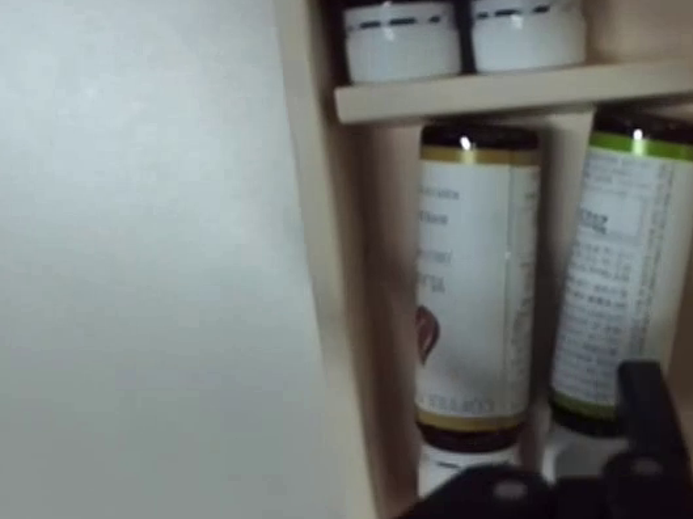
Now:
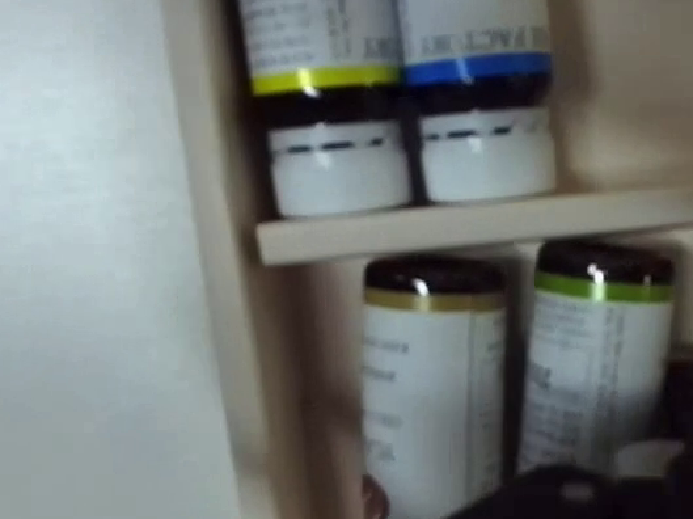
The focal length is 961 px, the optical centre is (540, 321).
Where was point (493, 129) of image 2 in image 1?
[533, 8]
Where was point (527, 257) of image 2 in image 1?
[560, 124]
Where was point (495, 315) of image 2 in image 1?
[531, 170]
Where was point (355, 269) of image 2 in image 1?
[414, 129]
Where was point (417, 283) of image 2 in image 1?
[463, 140]
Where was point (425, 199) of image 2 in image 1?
[473, 69]
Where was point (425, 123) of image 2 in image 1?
[475, 4]
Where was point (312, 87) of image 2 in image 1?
out of view
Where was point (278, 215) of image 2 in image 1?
[350, 81]
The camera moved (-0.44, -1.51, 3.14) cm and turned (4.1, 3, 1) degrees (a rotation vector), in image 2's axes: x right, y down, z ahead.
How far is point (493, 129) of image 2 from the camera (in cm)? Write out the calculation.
Same point in image 1: (533, 8)
Lens distortion: small
With the camera's turn undone = (533, 8) rotated by (-4.1, -3, -1) degrees = (478, 83)
Shift in y = 83 - 129 = -46 px
Pixels from centre = 83 - 321 = -238 px
Depth = (focal length * move down - pixels from centre * move ahead) / shift = (961 * (-1.51) - (-238) * 3.14) / (-46) = (-1451.11 - (-747.32)) / (-46) = -703.79 / (-46) = 15.3 cm
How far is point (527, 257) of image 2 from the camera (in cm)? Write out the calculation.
Same point in image 1: (560, 124)
Lens distortion: small
With the camera's turn undone = (560, 124) rotated by (-4.1, -3, -1) degrees = (507, 195)
Shift in y = 195 - 257 = -62 px
Pixels from centre = 195 - 321 = -126 px
Depth = (focal length * move down - pixels from centre * move ahead) / shift = (961 * (-1.51) - (-126) * 3.14) / (-62) = (-1451.11 - (-395.64)) / (-62) = -1055.47 / (-62) = 17.0 cm
